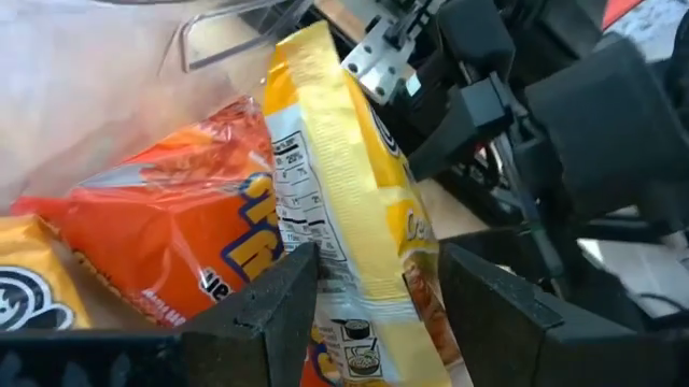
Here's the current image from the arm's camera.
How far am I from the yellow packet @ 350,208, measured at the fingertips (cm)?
1.8 centimetres

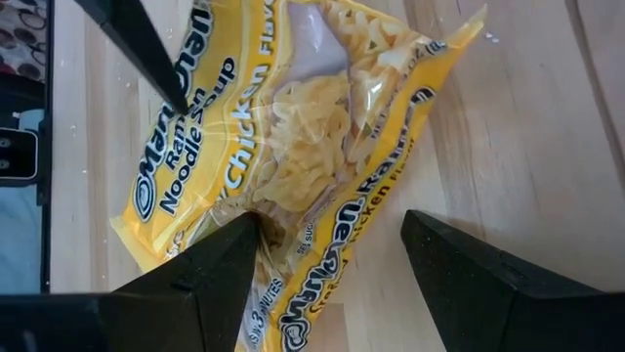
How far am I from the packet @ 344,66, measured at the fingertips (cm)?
5.3 centimetres

